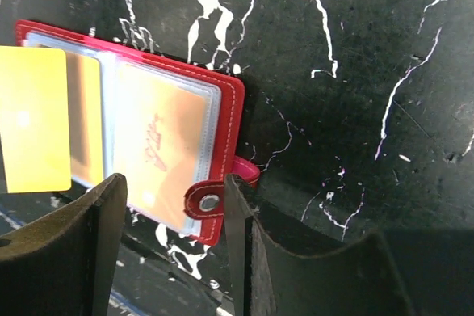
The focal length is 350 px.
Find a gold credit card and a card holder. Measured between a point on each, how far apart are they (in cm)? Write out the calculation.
Gold credit card: pixel (15, 136), depth ≈ 18.8 cm
Card holder: pixel (169, 102), depth ≈ 17.8 cm
Gap in the image plane ≈ 8.6 cm
Depth gap = 18.8 − 17.8 = 1.0 cm
Straight-line distance = √(gap in the image plane² + depth gap²) = √(8.6² + 1.0²) = 8.7 cm
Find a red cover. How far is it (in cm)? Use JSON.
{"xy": [227, 164], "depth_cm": 17.7}
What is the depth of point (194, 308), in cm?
25.2
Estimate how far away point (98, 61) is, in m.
0.19
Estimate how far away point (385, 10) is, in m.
0.12
